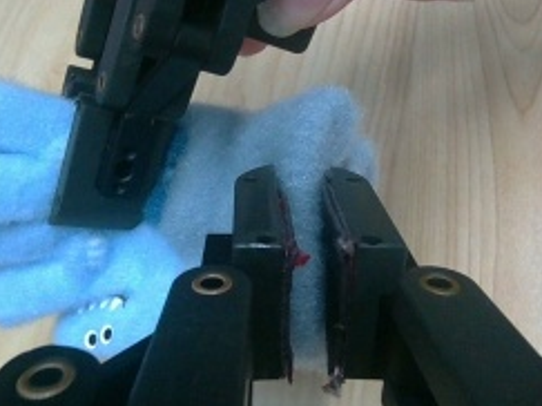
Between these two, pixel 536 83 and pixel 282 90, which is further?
pixel 282 90

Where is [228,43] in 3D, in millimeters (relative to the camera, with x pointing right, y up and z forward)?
(-9, 32, 97)

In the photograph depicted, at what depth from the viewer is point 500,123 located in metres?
0.19

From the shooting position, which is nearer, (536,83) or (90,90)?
(90,90)

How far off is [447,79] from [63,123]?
0.16 metres

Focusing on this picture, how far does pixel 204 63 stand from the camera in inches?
3.96

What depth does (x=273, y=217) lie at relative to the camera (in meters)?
0.09

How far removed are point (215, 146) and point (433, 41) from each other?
14.0cm

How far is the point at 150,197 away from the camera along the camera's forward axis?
0.439 ft

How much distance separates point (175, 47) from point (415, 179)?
0.13m

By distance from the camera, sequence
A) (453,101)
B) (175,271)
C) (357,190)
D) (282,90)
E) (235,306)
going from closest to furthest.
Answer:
(235,306)
(357,190)
(175,271)
(453,101)
(282,90)

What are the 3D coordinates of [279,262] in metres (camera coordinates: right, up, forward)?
(0.001, -0.009, 0.078)

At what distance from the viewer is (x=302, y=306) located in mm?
91

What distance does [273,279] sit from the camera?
0.08 metres

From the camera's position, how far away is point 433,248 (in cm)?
18.3

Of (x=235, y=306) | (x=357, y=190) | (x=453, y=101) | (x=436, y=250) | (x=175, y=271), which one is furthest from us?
(x=453, y=101)

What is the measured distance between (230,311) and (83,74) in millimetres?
97

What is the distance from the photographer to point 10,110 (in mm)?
123

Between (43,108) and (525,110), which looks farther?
(525,110)

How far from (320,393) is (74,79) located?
13.3 centimetres

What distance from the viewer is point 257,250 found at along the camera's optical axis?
3.04 inches

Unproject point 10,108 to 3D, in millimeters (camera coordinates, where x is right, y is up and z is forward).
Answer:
(-68, 25, 123)

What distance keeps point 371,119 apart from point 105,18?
12.5cm
